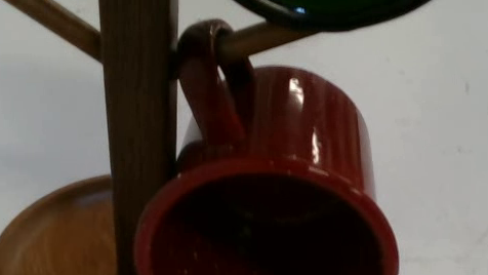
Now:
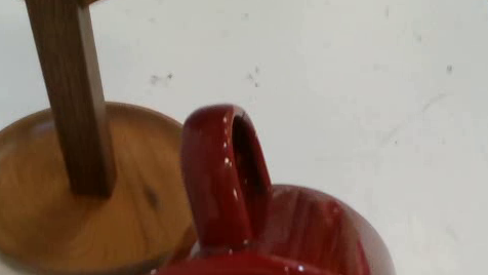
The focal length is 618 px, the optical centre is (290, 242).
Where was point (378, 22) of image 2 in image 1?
[459, 98]
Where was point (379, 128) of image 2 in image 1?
[471, 226]
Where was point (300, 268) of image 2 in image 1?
moved
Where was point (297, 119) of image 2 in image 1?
hidden
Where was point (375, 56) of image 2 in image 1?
[459, 138]
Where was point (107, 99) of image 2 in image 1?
hidden
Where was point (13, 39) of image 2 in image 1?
[55, 86]
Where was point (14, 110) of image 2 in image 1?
[52, 172]
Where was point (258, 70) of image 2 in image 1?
hidden
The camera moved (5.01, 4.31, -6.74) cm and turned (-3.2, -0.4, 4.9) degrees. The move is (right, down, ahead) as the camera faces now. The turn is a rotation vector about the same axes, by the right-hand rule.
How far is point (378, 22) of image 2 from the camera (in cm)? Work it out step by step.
Same point in image 1: (459, 98)
Lens distortion: small
Without the rotation = (459, 98) rotated by (3.2, 0.4, -4.9) degrees = (452, 46)
Disparity in x = 452 - 378 = 74 px
Pixels from centre = 452 - 290 = 162 px
Depth = (focal length · move right - pixels from centre · move ahead) / disparity = (618 · 5.01 - 162 · (-6.74)) / 74 = (3096.18 - (-1091.88)) / 74 = 4188.06 / 74 = 56.6 cm
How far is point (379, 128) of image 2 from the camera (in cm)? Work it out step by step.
Same point in image 1: (471, 226)
Lens distortion: small
Without the rotation = (471, 226) rotated by (3.2, 0.4, -4.9) degrees = (473, 176)
Disparity in x = 473 - 379 = 94 px
Pixels from centre = 473 - 290 = 183 px
Depth = (focal length · move right - pixels from centre · move ahead) / disparity = (618 · 5.01 - 183 · (-6.74)) / 94 = (3096.18 - (-1233.42)) / 94 = 4329.6 / 94 = 46.1 cm
